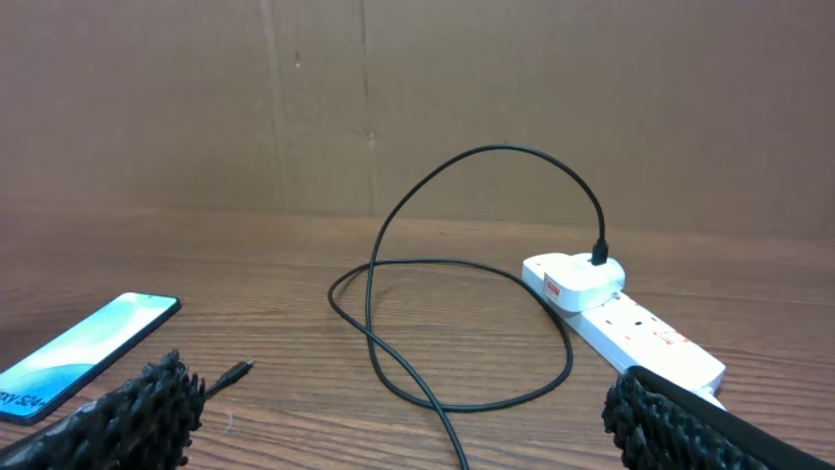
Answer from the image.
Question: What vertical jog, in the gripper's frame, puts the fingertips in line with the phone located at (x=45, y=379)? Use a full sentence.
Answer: For the arm to point straight at the phone located at (x=45, y=379), its up/down shift in the tool frame is 0.181 meters down.

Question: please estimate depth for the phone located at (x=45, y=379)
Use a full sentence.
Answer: The phone located at (x=45, y=379) appears at a camera distance of 0.344 meters.

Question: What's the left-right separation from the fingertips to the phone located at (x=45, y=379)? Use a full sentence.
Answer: The left-right offset of the phone located at (x=45, y=379) with respect to the end effector is 0.304 meters to the left.

